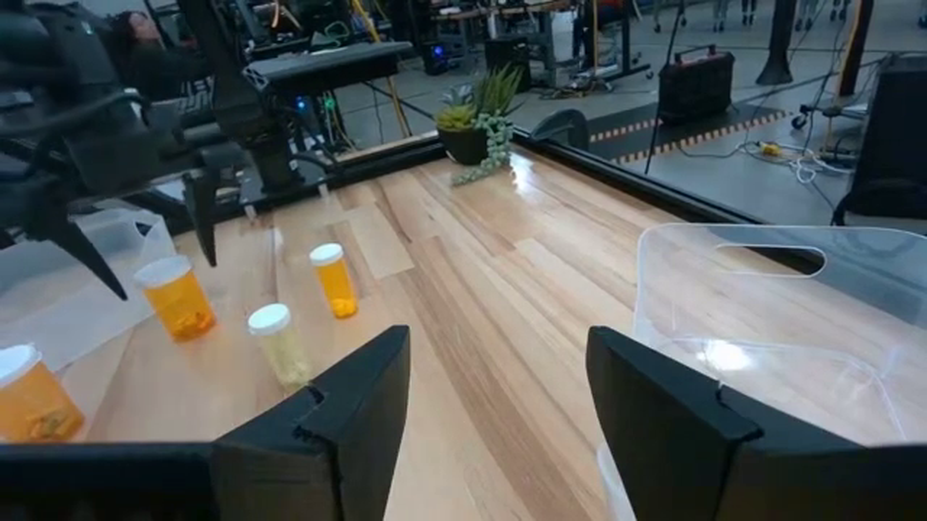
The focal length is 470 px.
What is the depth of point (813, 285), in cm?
33.0
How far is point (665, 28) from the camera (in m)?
5.04
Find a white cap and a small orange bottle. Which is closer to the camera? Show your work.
White cap: pixel (268, 319), depth: about 30.4 cm
Small orange bottle: pixel (326, 258), depth: about 37.4 cm
Depths: 30.4 < 37.4
Closer to the camera: white cap
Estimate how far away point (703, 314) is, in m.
0.33
